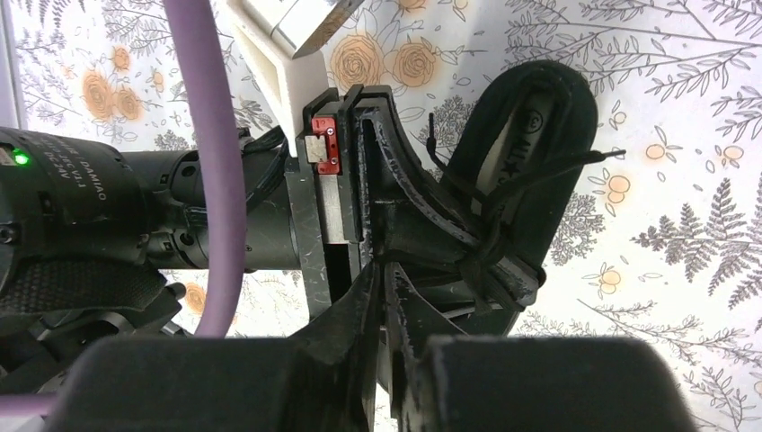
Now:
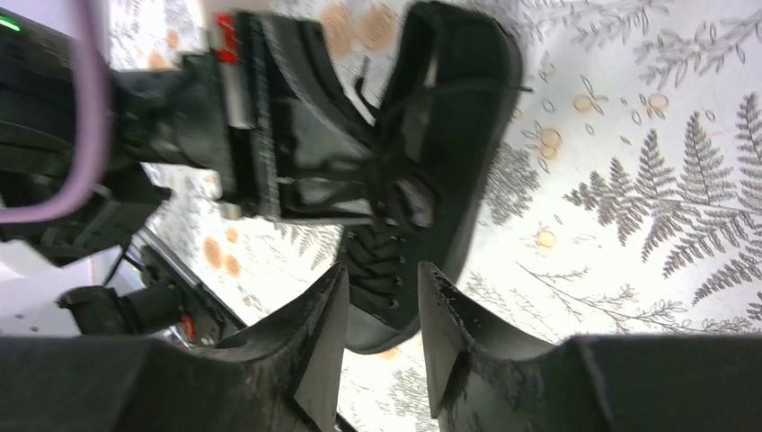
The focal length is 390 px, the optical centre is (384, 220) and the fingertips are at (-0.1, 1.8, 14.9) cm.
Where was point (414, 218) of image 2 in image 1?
[521, 300]
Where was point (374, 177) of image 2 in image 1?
[478, 264]
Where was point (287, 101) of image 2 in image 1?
[387, 202]
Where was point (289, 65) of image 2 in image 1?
[398, 166]
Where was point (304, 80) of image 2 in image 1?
[411, 179]
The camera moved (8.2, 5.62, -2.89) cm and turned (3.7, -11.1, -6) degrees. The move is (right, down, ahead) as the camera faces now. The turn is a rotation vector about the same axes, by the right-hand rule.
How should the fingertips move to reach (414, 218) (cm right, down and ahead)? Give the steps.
Same point in image 1: (521, 300)
Lens distortion: small
Corrected for the turn = (521, 300) rotated by (-3.7, 11.1, 6) degrees = (605, 355)
Parallax in x = 605 - 414 = 191 px
Pixels from centre = 605 - 384 = 221 px
Depth = (focal length · move right - pixels from centre · move ahead) / parallax = (390 · 8.2 - 221 · (-2.89)) / 191 = (3198 - (-638.69)) / 191 = 3836.69 / 191 = 20.1 cm
Right of the camera = (x - centre x) · depth / focal length = (414 - 384) · 20.1 / 390 = 1.5 cm
Down from the camera = (y - centre y) · depth / focal length = (218 - 220) · 20.1 / 390 = -0.1 cm
Offset = (right, down, depth) - fingertips = (1.5, -0.1, 20.1) - (-0.1, 1.8, 14.9) = (1.6, -1.9, 5.2) cm
Between the fingers? no
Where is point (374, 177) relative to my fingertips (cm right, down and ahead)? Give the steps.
Same point in image 1: (478, 264)
Lens distortion: small
Corrected for the turn = (478, 264) rotated by (-3.7, 11.1, 6) degrees = (557, 308)
Parallax in x = 557 - 374 = 183 px
Pixels from centre = 557 - 384 = 173 px
Depth = (focal length · move right - pixels from centre · move ahead) / parallax = (390 · 8.2 - 173 · (-2.89)) / 183 = (3198 - (-499.97)) / 183 = 3697.97 / 183 = 20.2 cm
Right of the camera = (x - centre x) · depth / focal length = (374 - 384) · 20.2 / 390 = -0.5 cm
Down from the camera = (y - centre y) · depth / focal length = (177 - 220) · 20.2 / 390 = -2.2 cm
Offset = (right, down, depth) - fingertips = (-0.5, -2.2, 20.2) - (-0.1, 1.8, 14.9) = (-0.4, -4.0, 5.3) cm
Between the fingers? no
